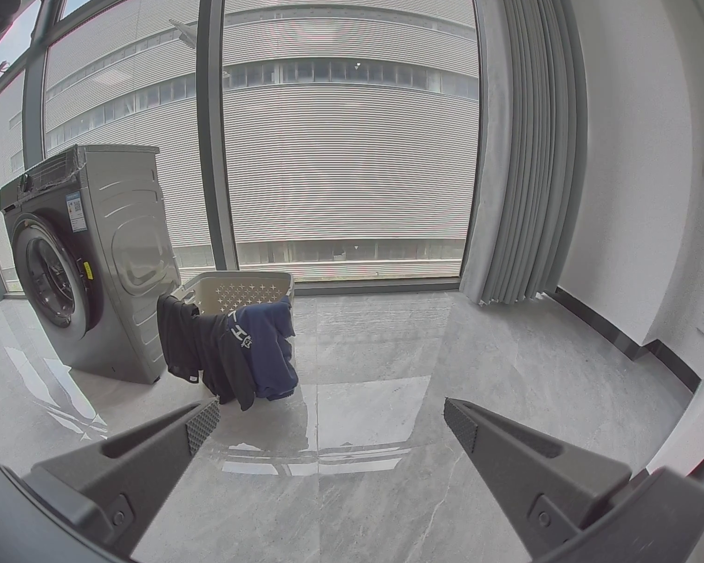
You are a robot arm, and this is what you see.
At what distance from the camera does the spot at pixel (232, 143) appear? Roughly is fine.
105 centimetres
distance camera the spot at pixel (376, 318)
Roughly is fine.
121 centimetres
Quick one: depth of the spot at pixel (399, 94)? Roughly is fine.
107 centimetres
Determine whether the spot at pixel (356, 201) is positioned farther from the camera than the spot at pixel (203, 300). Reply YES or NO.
YES
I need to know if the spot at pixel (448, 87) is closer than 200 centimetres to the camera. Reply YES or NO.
YES
